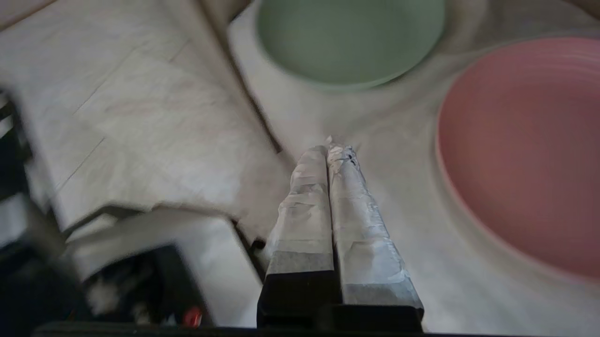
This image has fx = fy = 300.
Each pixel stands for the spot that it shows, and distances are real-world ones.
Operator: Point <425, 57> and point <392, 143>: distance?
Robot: 9.1 cm
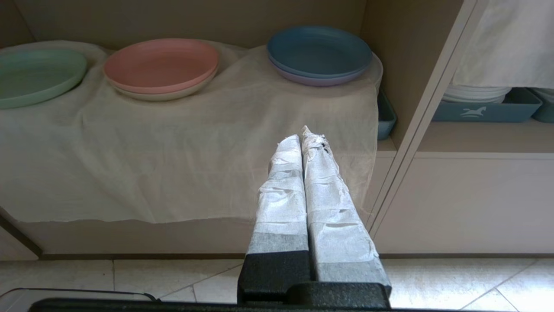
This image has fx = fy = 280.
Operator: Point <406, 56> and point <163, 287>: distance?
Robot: 75.1 cm
